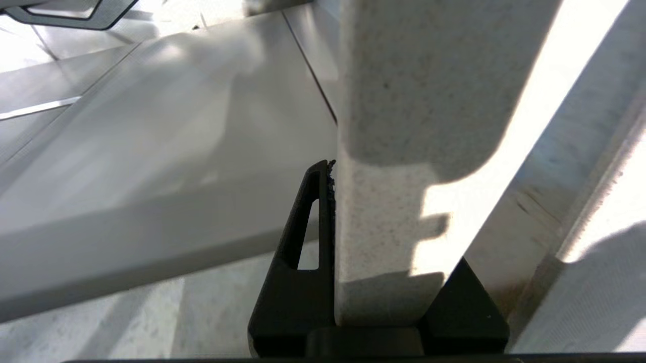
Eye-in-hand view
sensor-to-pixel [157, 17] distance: 70.0 cm
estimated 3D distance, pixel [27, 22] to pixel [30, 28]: 20.3 cm
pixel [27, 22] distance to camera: 54.0 cm
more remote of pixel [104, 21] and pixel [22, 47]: pixel [22, 47]
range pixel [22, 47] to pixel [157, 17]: 29.9 cm
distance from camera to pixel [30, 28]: 68.6 cm
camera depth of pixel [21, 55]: 70.5 cm
